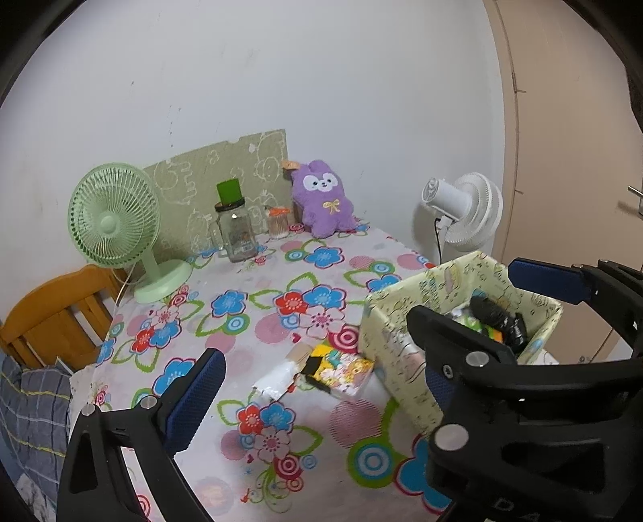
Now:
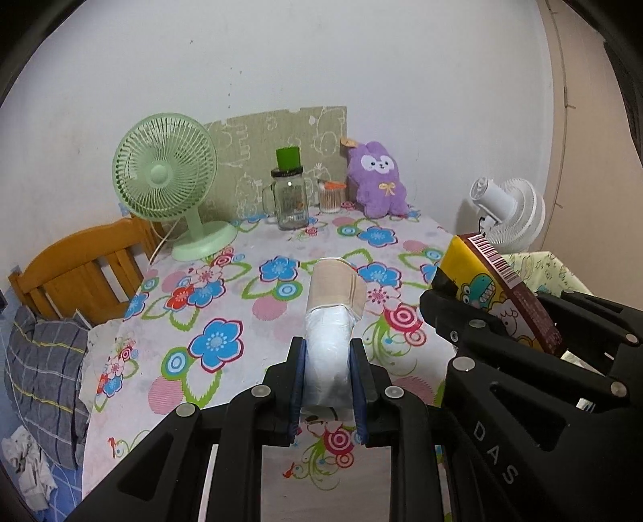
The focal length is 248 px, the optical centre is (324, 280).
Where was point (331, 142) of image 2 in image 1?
[274, 167]
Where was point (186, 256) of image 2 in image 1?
[147, 298]
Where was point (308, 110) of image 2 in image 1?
[247, 138]
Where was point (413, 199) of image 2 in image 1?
[364, 211]
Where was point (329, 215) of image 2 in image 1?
[278, 241]
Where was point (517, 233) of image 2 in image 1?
[475, 228]
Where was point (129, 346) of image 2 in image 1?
[102, 391]
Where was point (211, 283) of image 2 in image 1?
[169, 324]
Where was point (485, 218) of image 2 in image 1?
[441, 218]
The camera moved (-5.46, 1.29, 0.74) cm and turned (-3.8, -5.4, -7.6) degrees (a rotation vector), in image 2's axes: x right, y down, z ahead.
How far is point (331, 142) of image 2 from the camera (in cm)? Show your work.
Match in image 1: (274, 167)
Lens distortion: too large to triangulate
Estimated depth ~ 59.0 cm
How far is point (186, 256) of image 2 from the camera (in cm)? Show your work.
Match in image 1: (147, 298)
Lens distortion: too large to triangulate
Estimated depth ~ 49.1 cm
